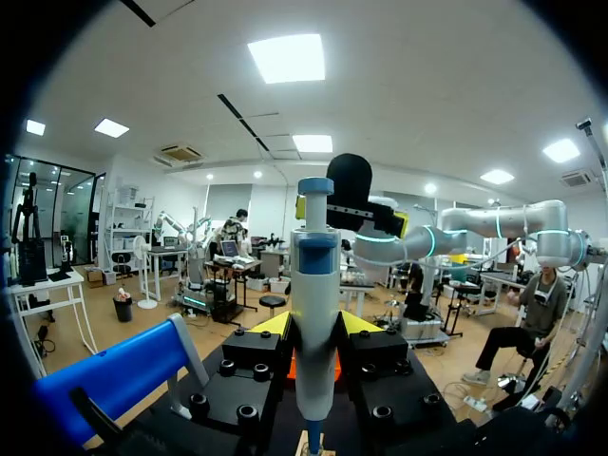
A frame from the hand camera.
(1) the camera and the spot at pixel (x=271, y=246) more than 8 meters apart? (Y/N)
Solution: N
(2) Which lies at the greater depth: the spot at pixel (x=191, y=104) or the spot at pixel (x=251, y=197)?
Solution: Looks like the spot at pixel (x=251, y=197).
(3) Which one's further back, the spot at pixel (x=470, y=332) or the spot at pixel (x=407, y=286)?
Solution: The spot at pixel (x=407, y=286) is deeper.
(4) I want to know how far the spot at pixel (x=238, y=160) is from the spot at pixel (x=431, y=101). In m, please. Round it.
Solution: About 3.7 meters.
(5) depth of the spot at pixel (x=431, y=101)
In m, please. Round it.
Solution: It's roughly 1.5 meters from the lens.
